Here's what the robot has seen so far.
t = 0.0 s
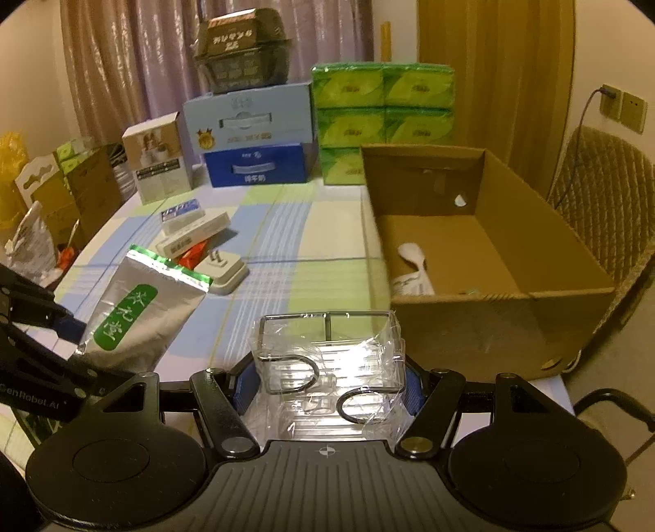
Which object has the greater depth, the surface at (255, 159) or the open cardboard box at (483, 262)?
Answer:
The surface at (255, 159)
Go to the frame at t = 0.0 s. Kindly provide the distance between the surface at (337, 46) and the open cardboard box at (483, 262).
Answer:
132.3 cm
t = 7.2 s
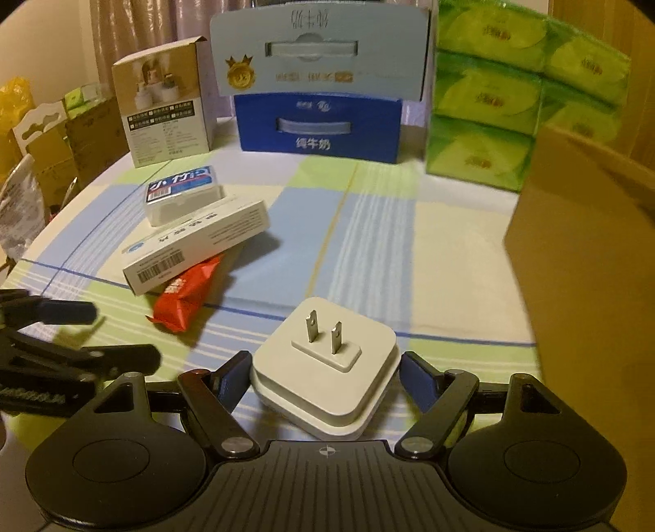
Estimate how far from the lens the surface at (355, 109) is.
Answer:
33.1 cm
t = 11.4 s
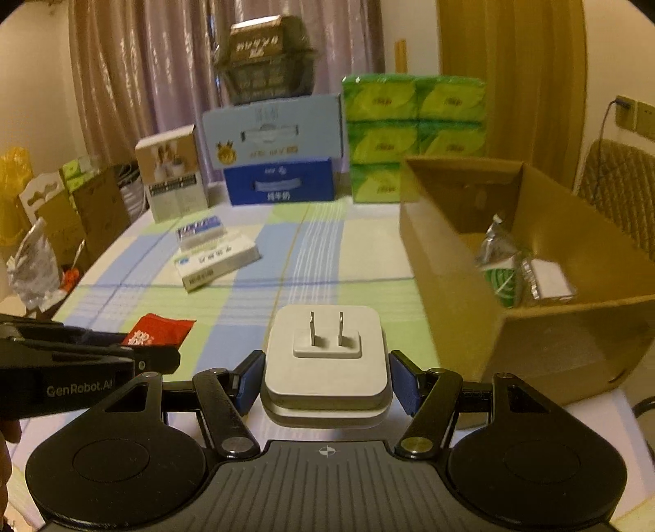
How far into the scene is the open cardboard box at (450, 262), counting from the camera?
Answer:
22.4 cm
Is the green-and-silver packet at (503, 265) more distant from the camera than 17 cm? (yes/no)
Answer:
Yes
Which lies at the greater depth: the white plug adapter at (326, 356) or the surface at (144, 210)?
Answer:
The surface at (144, 210)
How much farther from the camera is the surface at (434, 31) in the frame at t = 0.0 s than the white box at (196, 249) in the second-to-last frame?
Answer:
30.9 cm
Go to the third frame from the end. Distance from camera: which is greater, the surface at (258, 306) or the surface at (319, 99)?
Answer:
The surface at (319, 99)
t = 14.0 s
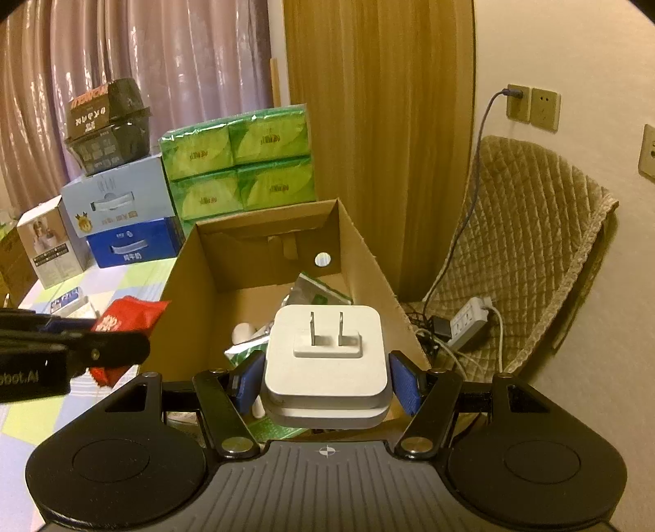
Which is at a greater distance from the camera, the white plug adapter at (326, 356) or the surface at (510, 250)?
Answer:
The surface at (510, 250)
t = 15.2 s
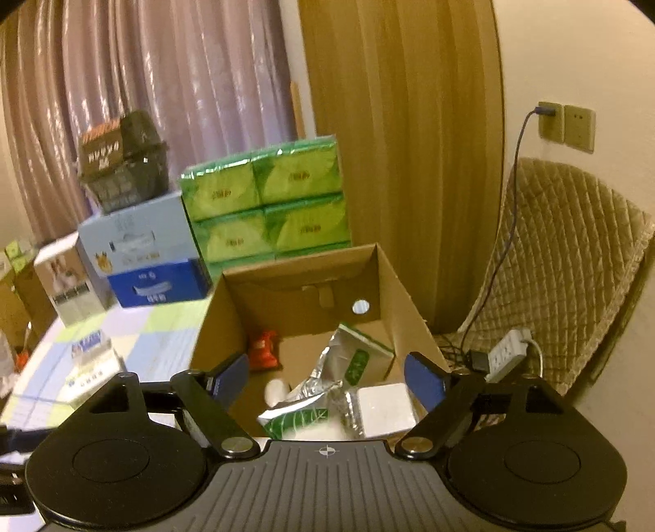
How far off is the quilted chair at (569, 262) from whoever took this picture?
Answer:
46.0 cm
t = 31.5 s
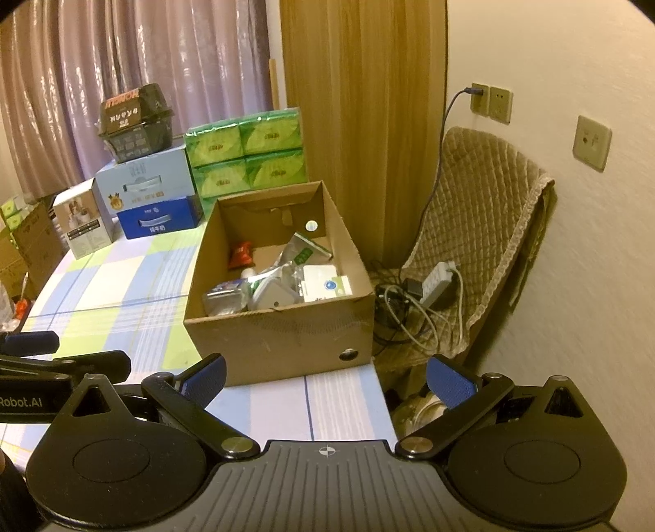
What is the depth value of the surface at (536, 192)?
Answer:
49.7 cm
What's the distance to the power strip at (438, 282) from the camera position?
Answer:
81.6 cm
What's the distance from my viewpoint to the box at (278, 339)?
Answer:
33.9 cm
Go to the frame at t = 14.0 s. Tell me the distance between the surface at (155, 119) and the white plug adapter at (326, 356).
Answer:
161.4 cm
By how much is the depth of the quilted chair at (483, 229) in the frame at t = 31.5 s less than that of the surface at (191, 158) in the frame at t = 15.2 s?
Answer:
65.7 cm
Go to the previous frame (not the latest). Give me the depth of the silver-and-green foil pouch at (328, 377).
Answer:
33.3 cm
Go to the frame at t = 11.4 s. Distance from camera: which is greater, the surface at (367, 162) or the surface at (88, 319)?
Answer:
The surface at (367, 162)
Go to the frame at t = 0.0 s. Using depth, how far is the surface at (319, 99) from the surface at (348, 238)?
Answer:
27.3 cm
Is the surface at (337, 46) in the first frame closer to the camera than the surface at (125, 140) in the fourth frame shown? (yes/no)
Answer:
No
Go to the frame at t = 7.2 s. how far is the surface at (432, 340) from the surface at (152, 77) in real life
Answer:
46.1 cm
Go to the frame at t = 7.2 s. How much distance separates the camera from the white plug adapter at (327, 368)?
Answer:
12.1 cm
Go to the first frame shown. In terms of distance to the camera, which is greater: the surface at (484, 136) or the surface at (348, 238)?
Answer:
The surface at (484, 136)
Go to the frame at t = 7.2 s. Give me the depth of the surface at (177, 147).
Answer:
39.2 cm
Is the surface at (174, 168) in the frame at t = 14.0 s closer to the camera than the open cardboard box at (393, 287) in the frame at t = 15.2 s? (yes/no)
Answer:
No
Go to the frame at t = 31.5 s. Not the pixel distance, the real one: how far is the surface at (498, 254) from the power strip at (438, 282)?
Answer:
21.0 cm
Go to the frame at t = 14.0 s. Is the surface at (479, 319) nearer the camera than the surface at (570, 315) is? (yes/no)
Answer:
No
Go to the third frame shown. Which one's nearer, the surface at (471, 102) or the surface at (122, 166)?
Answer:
The surface at (471, 102)
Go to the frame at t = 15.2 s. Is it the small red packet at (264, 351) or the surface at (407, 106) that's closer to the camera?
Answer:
The small red packet at (264, 351)
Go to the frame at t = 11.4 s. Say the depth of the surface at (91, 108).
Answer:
123.0 cm
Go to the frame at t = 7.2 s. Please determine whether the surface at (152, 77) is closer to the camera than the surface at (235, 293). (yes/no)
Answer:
No
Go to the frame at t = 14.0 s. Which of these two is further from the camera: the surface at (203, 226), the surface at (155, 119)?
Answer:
The surface at (155, 119)
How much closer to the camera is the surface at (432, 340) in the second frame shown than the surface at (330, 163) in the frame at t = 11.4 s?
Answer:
35.6 cm
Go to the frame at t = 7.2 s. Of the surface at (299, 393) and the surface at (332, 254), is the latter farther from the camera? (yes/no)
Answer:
Yes
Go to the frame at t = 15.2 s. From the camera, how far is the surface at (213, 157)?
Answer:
135.1 cm
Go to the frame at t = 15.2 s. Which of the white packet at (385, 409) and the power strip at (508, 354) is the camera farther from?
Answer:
The power strip
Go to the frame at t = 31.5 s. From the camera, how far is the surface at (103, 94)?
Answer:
108.2 cm
